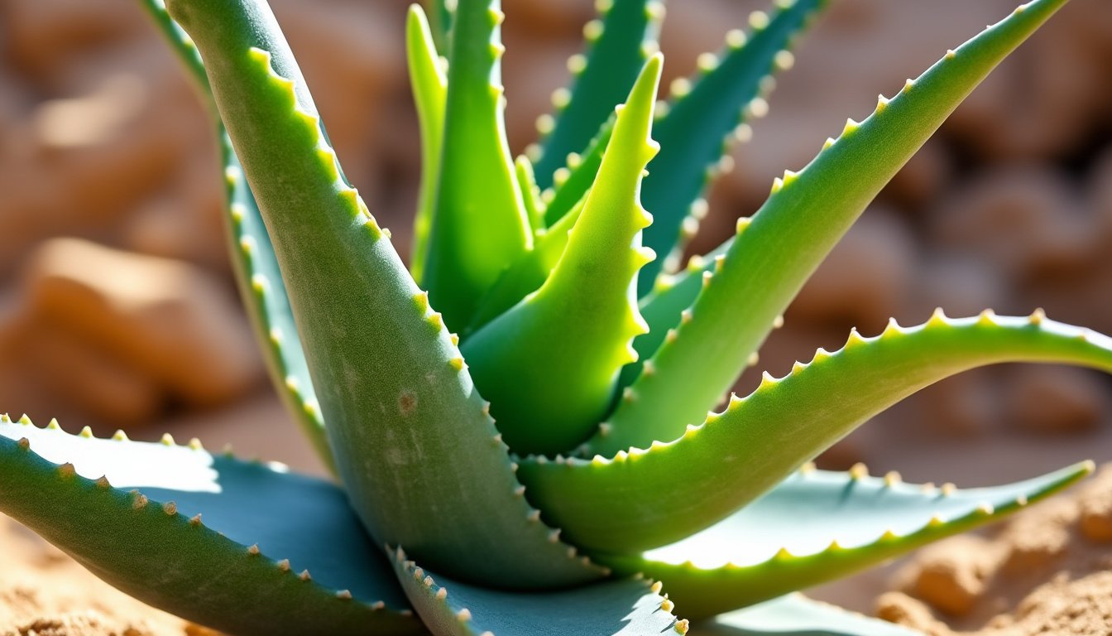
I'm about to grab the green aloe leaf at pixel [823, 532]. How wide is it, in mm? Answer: approx. 49 mm
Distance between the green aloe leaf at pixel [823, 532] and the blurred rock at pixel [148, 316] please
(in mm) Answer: approx. 573 mm
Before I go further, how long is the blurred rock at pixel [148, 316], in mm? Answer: approx. 174 mm
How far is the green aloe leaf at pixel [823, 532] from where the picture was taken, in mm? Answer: approx. 805 mm
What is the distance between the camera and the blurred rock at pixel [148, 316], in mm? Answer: approx. 1206 mm
